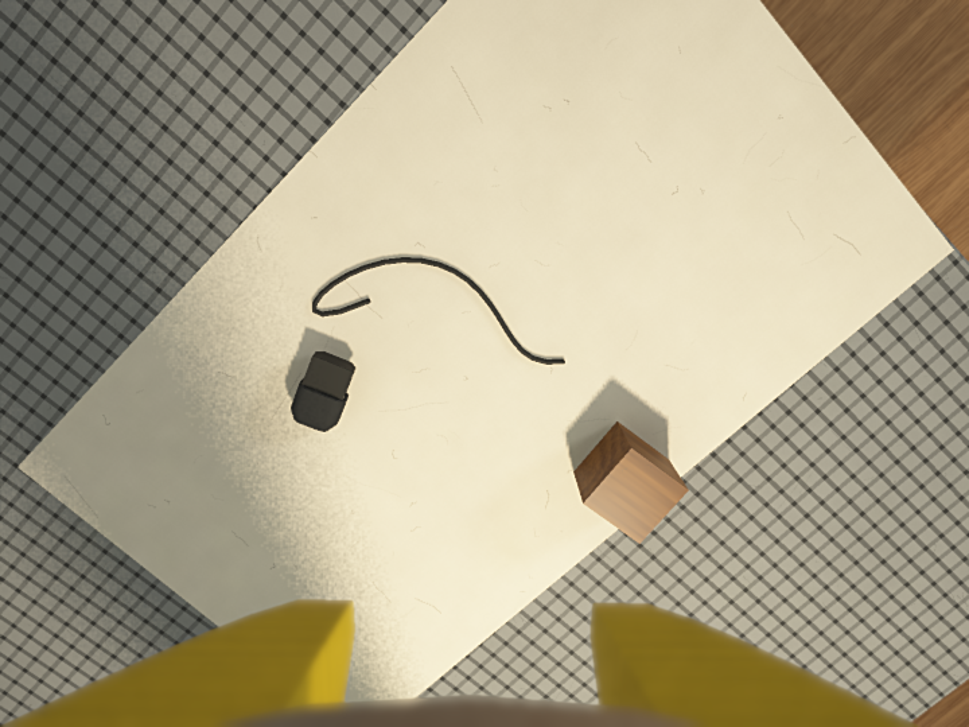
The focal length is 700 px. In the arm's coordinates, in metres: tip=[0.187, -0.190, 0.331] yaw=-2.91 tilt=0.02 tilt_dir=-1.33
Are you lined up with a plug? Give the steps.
Plug: pixel (323, 392)
Going straight down, the gripper lands at: (478, 270)
Offset right in the picture ≈ -0.083 m
Offset up in the picture ≈ -0.065 m
Picture right, in the arm's axes = (cos(yaw), sin(yaw)) = (cos(-2.91), sin(-2.91)) = (-0.973, -0.230)
Picture up, in the arm's axes = (-sin(yaw), cos(yaw)) = (0.230, -0.973)
Move = offset right * picture right + offset up * picture up = -0.083 * (-0.973, -0.230) + (-0.065) * (0.230, -0.973) = (0.066, 0.082) m
Target = tip + move = (0.187, -0.190) + (0.066, 0.082) = (0.253, -0.108) m
Length of the move = sqrt(0.066^2 + 0.082^2) = 0.105 m
Lined up (within 0.02 m)? 0.105 >= 0.02, so no
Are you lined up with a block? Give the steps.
Block: pixel (629, 482)
Going straight down, the gripper lands at: (478, 270)
Offset right in the picture ≈ 0.081 m
Offset up in the picture ≈ -0.105 m
Picture right, in the arm's axes = (cos(yaw), sin(yaw)) = (cos(-2.91), sin(-2.91)) = (-0.973, -0.230)
Picture up, in the arm's axes = (-sin(yaw), cos(yaw)) = (0.230, -0.973)
Move = offset right * picture right + offset up * picture up = 0.081 * (-0.973, -0.230) + (-0.105) * (0.230, -0.973) = (-0.103, 0.084) m
Target = tip + move = (0.187, -0.190) + (-0.103, 0.084) = (0.084, -0.106) m
Length of the move = sqrt((-0.103)^2 + 0.084^2) = 0.133 m
Lined up (within 0.02 m)? 0.133 >= 0.02, so no
